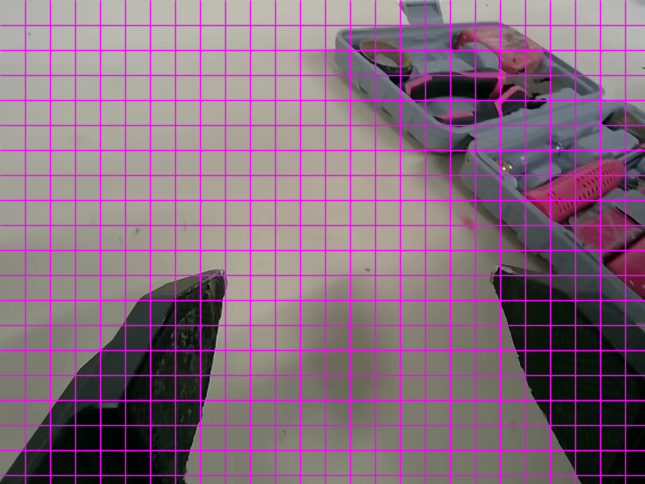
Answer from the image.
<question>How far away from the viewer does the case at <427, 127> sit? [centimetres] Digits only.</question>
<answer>21</answer>
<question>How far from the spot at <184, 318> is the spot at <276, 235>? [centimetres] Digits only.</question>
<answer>9</answer>
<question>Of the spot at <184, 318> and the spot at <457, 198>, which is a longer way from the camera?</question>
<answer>spot at <457, 198></answer>
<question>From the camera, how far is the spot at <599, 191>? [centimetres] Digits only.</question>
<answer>21</answer>
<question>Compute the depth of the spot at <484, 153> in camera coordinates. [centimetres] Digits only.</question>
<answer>20</answer>
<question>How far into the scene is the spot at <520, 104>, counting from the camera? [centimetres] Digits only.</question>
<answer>25</answer>
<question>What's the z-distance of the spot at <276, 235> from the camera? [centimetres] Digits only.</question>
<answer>16</answer>
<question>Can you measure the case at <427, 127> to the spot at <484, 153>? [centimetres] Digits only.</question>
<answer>3</answer>
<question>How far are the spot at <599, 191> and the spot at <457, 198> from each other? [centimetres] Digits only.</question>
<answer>8</answer>
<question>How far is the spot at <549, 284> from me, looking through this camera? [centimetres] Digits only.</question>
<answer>8</answer>
